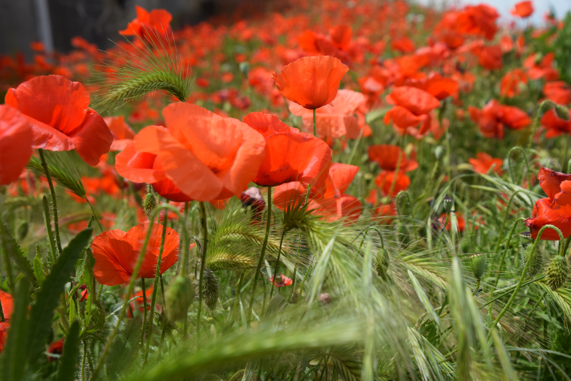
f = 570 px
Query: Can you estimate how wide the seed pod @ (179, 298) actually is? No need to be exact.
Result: 13 millimeters
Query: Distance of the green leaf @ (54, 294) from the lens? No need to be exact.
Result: 283 millimeters
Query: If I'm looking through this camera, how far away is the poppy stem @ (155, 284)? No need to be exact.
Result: 343 millimeters
